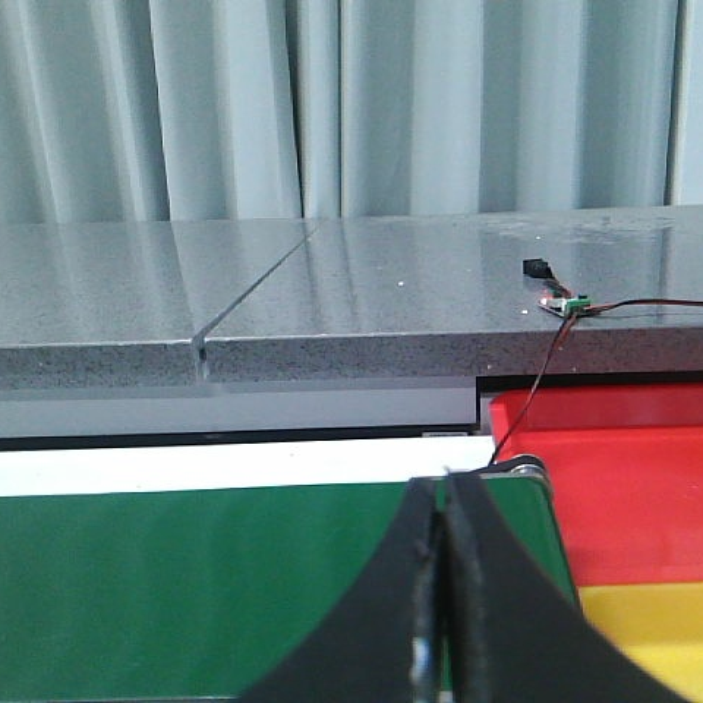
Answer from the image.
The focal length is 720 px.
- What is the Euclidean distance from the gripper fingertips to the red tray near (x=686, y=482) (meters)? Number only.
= 0.447
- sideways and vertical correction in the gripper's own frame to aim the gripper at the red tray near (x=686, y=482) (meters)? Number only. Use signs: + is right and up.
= 0.174, -0.211
